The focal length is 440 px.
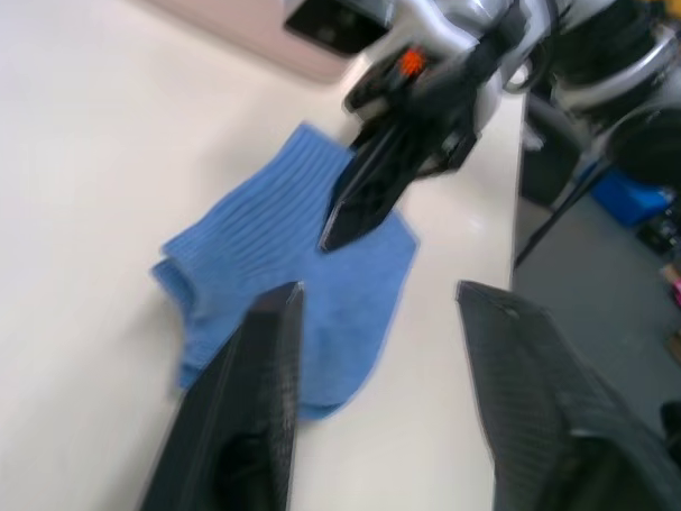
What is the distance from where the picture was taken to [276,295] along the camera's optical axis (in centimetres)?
8.8

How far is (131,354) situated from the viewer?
0.185m

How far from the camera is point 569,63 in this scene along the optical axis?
0.279 meters

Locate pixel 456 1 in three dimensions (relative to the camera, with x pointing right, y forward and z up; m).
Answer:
(0.054, 0.204, 0.119)

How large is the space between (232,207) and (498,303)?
0.427 ft

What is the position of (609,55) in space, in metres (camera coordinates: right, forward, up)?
(0.163, 0.264, 0.121)

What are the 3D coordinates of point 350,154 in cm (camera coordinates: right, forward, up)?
(0.5, 20.0, 4.6)

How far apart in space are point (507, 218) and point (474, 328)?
273 millimetres

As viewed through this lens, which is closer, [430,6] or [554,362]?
[554,362]

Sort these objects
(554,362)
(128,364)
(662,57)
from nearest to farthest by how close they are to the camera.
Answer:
(554,362)
(128,364)
(662,57)

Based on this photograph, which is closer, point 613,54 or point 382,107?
point 382,107

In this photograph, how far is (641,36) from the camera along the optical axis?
256 millimetres

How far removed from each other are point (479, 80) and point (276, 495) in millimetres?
176

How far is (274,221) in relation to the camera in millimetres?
189

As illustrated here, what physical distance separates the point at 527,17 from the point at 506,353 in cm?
18.9

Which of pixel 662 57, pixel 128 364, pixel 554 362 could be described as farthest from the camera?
pixel 662 57

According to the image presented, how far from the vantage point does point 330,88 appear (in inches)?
15.06

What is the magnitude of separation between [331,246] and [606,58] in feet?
0.714

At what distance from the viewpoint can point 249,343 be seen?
0.072 meters

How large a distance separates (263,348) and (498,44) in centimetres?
17.4

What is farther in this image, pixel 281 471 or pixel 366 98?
pixel 366 98

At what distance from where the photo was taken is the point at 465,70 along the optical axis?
0.596ft

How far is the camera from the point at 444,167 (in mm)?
214
